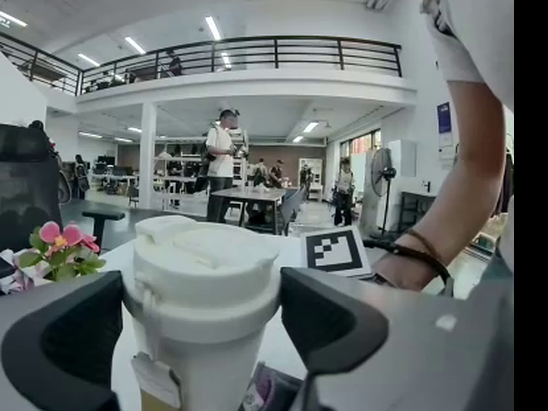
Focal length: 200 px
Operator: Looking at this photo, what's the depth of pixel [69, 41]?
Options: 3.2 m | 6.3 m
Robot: 3.2 m
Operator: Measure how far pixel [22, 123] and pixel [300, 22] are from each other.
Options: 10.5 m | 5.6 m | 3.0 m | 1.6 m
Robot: 5.6 m
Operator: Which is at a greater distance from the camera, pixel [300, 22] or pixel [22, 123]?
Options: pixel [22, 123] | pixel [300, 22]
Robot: pixel [300, 22]
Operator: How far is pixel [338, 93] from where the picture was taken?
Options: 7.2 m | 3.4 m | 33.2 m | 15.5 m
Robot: 3.4 m
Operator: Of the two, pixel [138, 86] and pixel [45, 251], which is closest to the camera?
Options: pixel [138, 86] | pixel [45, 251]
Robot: pixel [45, 251]
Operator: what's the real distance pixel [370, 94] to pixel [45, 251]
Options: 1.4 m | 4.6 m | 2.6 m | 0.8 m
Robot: 4.6 m
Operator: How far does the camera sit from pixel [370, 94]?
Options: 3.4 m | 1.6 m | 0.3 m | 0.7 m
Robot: 3.4 m
